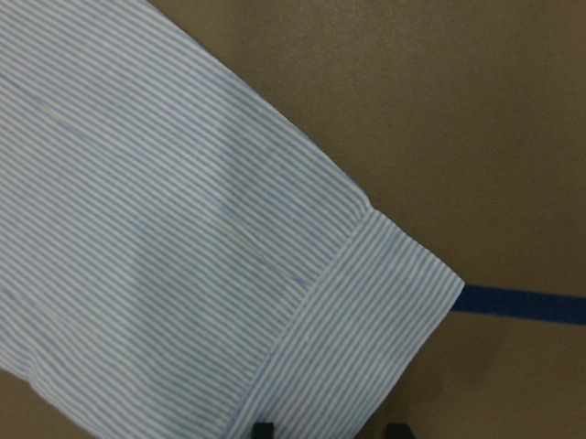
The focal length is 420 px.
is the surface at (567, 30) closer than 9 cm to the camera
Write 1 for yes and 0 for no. 0
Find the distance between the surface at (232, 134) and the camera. 15.2 cm
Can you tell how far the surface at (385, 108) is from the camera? 15.0 cm
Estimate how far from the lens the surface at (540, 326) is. 15.1 cm
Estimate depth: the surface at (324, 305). 15.0 cm
